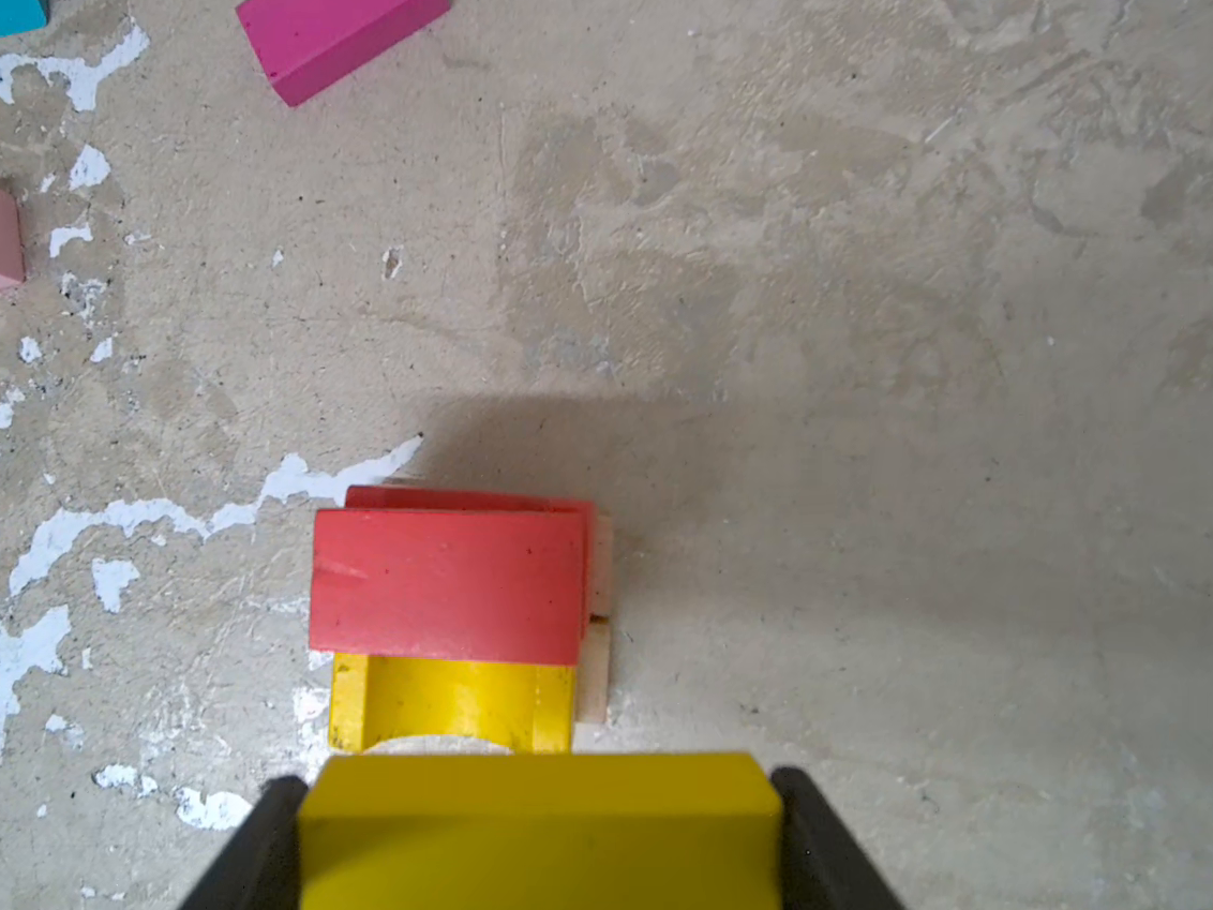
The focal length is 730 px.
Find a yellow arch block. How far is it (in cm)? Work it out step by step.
Position in the image: (449, 700)
Endpoints: (332, 702), (573, 716)
Apparent size = √((573 − 332)² + (716 − 702)²) = 241 px
Actual size ≈ 5.7 cm
Distance from the camera = focal length × actual size ÷ apparent size = 730 × 5.7 ÷ 241 = 17.3 cm
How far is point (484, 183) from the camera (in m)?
0.226
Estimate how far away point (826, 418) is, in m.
0.207
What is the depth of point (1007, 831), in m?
0.191
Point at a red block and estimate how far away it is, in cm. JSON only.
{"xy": [449, 587], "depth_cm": 15.5}
